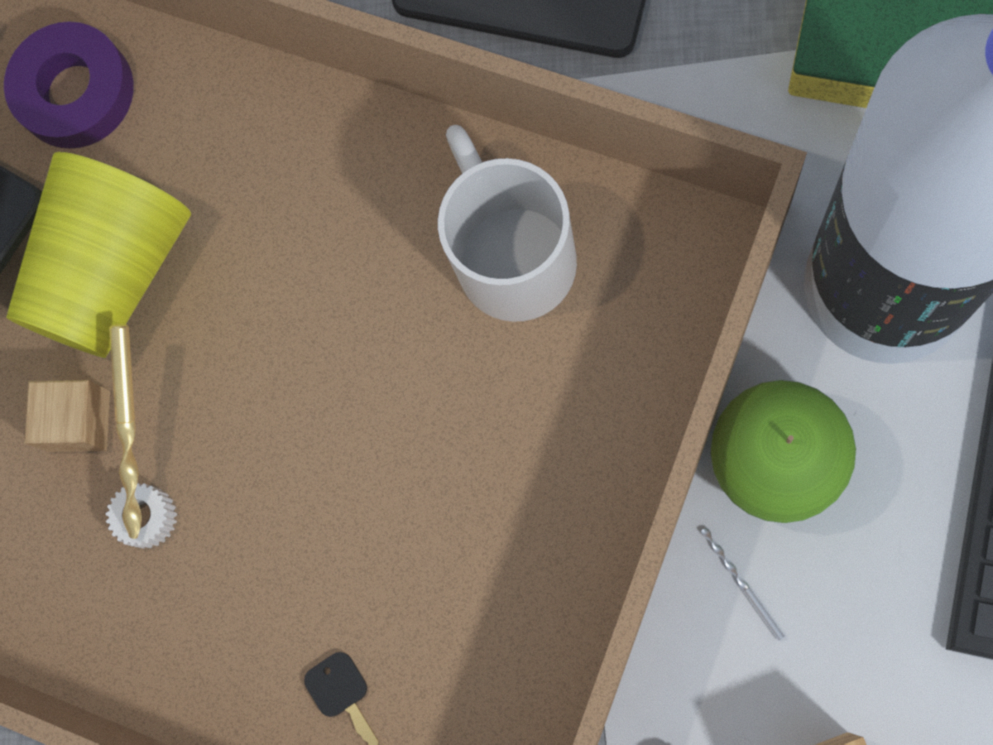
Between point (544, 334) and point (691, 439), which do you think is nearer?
point (691, 439)

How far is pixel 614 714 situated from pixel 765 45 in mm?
376

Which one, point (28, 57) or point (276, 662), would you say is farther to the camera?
point (28, 57)

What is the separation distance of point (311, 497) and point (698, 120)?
0.935 ft

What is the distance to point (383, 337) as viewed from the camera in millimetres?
787

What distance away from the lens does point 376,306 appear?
0.791 m

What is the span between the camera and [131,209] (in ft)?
2.441

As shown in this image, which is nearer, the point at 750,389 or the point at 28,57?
the point at 750,389

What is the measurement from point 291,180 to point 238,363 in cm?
10.9

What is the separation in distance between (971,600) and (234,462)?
15.42 inches

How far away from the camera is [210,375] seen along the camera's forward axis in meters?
0.793

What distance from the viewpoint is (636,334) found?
0.772 meters

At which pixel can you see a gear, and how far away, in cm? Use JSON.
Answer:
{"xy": [155, 522], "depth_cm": 76.1}

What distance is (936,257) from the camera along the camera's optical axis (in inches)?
22.43

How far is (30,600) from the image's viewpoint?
30.61 inches

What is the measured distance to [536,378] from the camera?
2.537ft

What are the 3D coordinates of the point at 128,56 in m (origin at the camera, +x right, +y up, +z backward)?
(-0.215, 0.185, -0.837)

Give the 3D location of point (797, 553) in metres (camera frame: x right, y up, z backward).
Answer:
(0.156, -0.094, -0.743)
